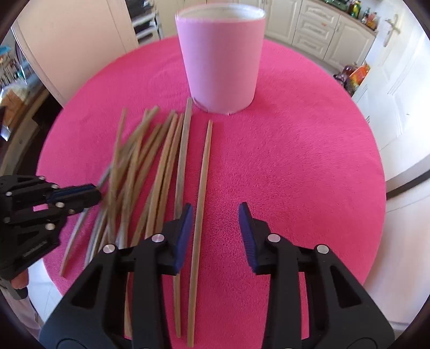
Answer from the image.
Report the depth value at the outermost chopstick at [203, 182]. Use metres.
~0.146 metres
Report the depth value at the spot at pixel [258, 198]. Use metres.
~0.147 metres
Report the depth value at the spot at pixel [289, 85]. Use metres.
~0.204 metres
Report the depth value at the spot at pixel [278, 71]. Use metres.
~0.217 metres
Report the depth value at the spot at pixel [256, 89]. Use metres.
~0.199 metres
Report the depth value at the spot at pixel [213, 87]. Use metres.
~0.149 metres
